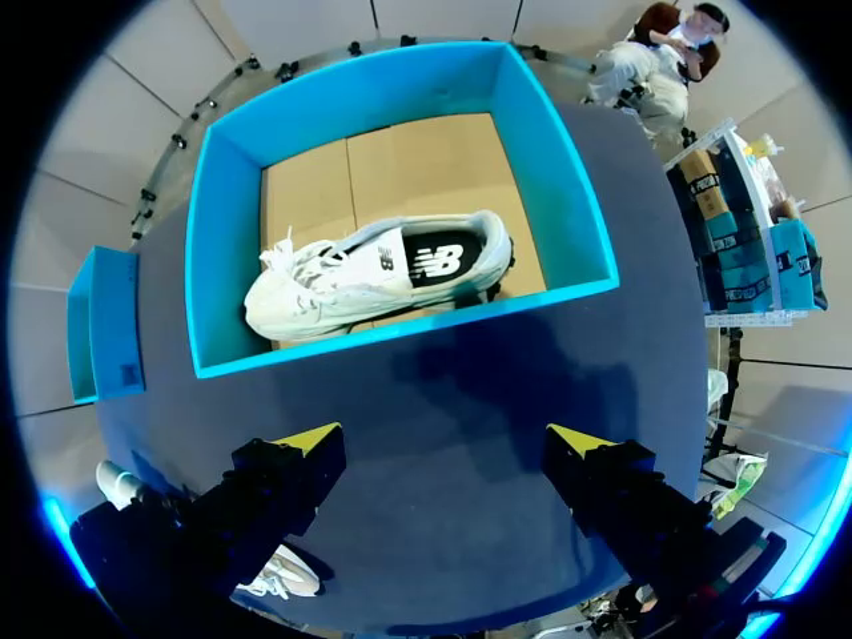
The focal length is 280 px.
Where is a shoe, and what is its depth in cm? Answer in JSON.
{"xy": [401, 265], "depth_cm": 21.3}
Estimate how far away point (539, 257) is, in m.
0.318
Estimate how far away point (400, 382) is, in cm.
32.0
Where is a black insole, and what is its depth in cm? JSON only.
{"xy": [442, 256], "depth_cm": 27.4}
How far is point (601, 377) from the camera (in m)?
0.325
